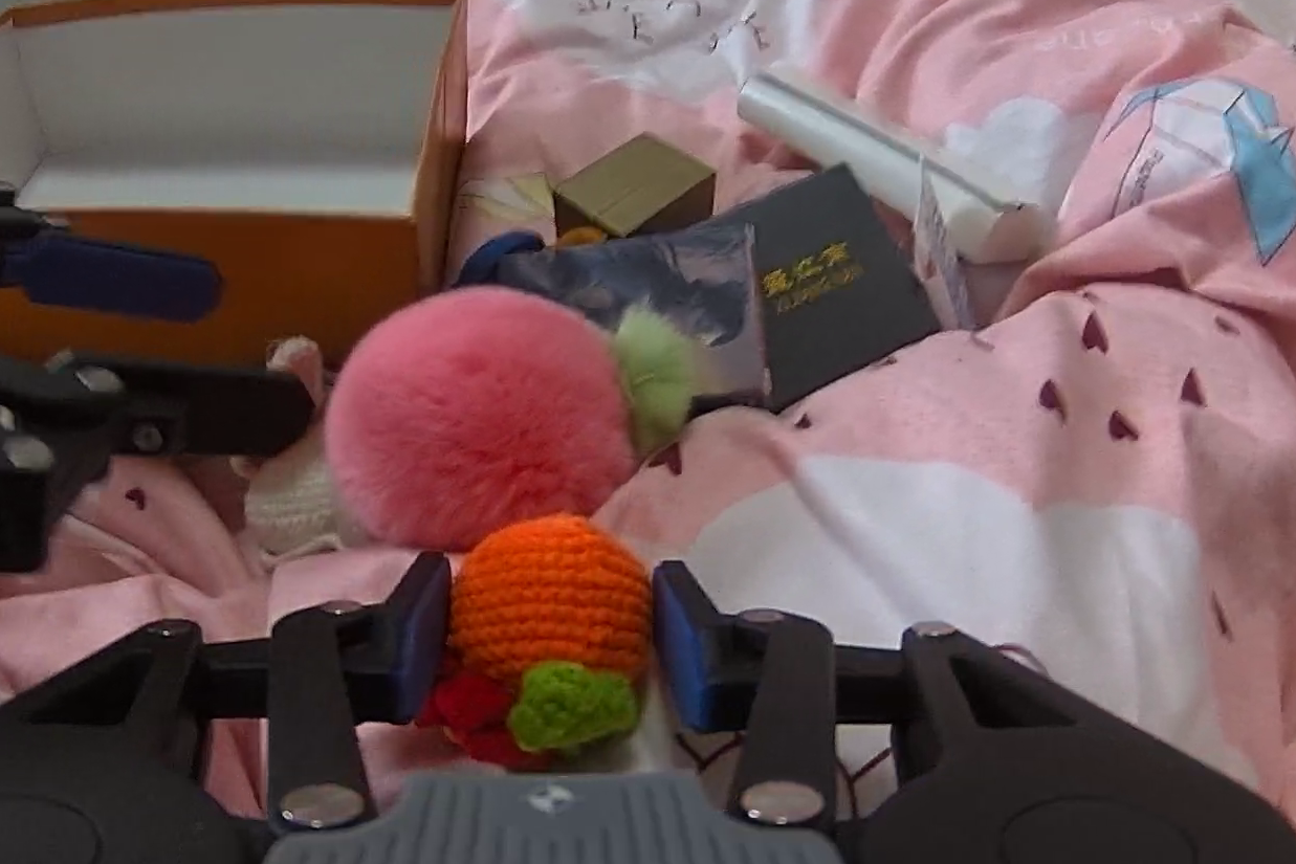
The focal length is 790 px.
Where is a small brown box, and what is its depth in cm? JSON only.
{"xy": [637, 196], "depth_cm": 32.1}
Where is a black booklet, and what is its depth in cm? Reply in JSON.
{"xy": [841, 285], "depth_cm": 26.3}
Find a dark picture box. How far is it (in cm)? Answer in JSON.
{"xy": [642, 285], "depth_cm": 25.4}
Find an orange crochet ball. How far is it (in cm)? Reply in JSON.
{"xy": [553, 599], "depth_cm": 12.3}
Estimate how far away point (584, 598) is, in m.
0.123
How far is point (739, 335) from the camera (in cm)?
23.9
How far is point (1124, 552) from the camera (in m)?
0.142
